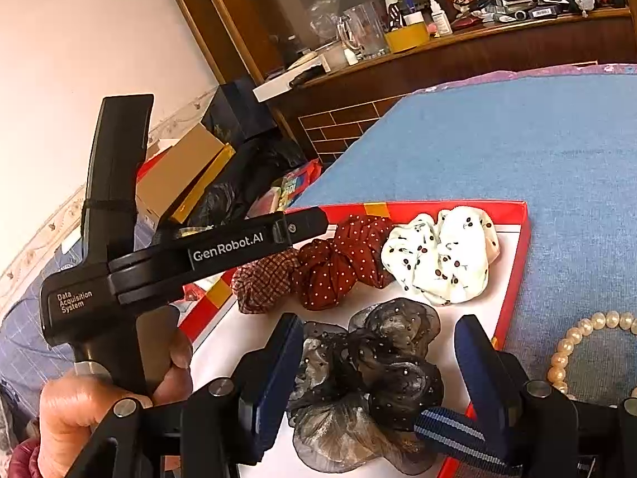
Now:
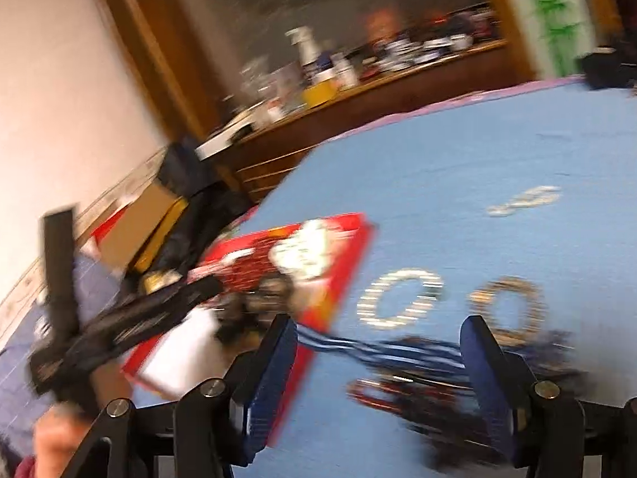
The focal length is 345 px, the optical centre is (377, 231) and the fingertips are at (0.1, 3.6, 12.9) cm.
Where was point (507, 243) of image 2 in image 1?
out of view
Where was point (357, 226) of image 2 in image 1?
[520, 221]
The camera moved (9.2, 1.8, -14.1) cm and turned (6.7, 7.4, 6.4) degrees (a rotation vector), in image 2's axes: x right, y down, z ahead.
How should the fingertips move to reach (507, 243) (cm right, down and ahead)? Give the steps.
Same point in image 1: out of view, so can't triangulate
Depth ≈ 29.4 cm
Right of the camera ≈ 11.6 cm
Down from the camera ≈ 1.1 cm
Offset = (right, down, depth) - fingertips = (11.6, 1.1, 29.4) - (0.1, 3.6, 12.9) = (11.5, -2.5, 16.5) cm
Between the fingers? no
